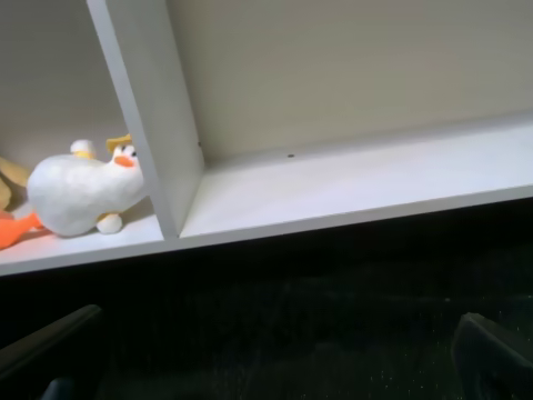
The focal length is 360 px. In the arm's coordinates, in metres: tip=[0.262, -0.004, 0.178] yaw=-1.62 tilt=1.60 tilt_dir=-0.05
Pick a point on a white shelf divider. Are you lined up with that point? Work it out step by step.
White shelf divider: pixel (150, 111)
Going straight down, the gripper lands: below the picture
Error right in the picture: about -0.110 m
Error up in the picture: about 0.224 m
Picture right, in the arm's axes = (cos(yaw), sin(yaw)) = (cos(-1.62), sin(-1.62)) = (-0.049, -0.999)
Picture up, in the arm's axes = (-sin(yaw), cos(yaw)) = (0.999, -0.049)
Move = error right * picture right + error up * picture up = -0.110 * (-0.049, -0.999) + 0.224 * (0.999, -0.049) = (0.229, 0.099) m
Target = tip + move = (0.262, -0.004) + (0.229, 0.099) = (0.491, 0.095) m
Length of the move = sqrt(0.229^2 + 0.099^2) = 0.249 m
Lined up (within 0.02 m)? 0.249 >= 0.02, so no
